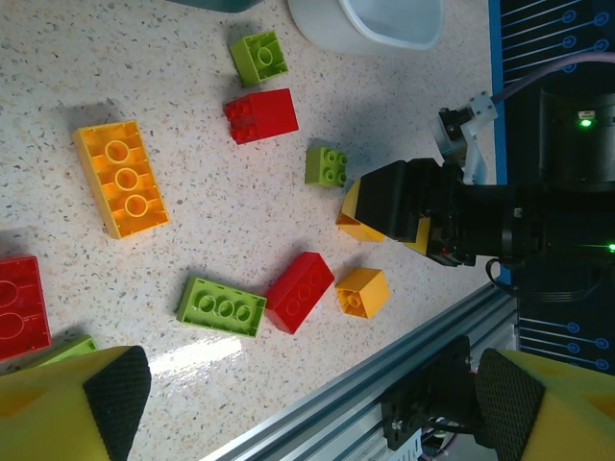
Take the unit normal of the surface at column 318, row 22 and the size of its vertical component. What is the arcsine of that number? ~15°.
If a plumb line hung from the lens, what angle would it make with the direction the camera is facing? ~42°.
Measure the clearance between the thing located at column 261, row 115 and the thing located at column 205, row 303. ~10 cm.
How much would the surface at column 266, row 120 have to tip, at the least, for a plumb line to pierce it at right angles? ~1°.
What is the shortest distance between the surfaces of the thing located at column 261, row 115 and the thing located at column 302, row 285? ~10 cm.
